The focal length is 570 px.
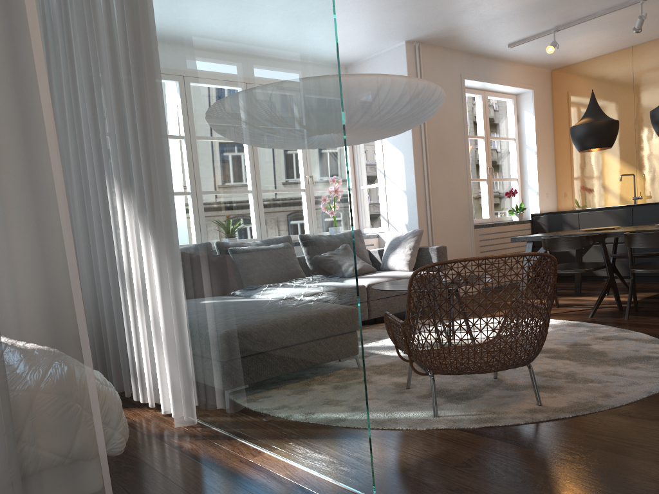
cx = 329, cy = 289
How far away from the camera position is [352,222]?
5.74 feet

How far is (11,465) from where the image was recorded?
1.15 metres

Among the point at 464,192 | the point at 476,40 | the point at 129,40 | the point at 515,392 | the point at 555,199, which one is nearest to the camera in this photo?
the point at 129,40

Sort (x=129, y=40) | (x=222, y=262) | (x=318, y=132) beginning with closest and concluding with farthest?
(x=318, y=132) → (x=222, y=262) → (x=129, y=40)

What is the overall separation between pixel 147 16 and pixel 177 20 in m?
0.14

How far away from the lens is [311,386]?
2.02 meters

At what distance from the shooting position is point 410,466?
2.07m

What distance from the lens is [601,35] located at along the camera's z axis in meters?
6.35

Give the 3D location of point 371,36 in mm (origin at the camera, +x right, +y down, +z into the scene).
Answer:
(422, -2541, 5703)

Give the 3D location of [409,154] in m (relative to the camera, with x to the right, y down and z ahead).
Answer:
(0.86, -1.45, 6.09)

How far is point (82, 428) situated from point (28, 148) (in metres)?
0.62

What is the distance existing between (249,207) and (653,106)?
255 inches

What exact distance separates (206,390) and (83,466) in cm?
143

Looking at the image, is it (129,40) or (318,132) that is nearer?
(318,132)

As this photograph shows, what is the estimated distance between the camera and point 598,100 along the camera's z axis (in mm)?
7267

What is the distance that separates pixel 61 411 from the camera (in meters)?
1.23

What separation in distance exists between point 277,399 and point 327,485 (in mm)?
400

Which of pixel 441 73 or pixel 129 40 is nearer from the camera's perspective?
pixel 129 40

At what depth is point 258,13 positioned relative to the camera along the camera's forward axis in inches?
77.9

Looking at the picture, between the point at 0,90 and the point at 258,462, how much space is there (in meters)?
1.58

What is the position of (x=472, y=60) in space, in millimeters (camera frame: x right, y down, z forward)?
(1672, -2683, 6645)

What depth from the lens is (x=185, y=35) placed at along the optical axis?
2.41 meters

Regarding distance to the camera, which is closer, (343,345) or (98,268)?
(343,345)
